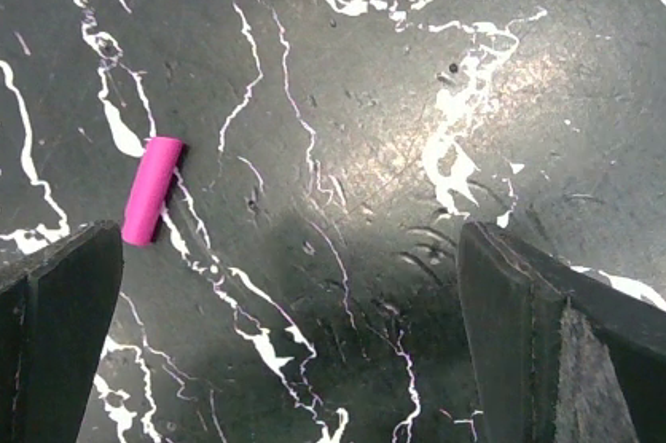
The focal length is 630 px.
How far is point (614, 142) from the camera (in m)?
0.203
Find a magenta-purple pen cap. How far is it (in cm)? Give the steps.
Location: (153, 179)
Edges: (131, 244), (167, 137)
Apparent size = sqrt((167 - 131)**2 + (244 - 137)**2) = 113 px
Real size ~ 4.2 cm
Distance from the camera = focal length * real size / apparent size = 630 * 4.2 / 113 = 23.4 cm
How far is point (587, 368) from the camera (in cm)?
8.0
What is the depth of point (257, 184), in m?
0.231
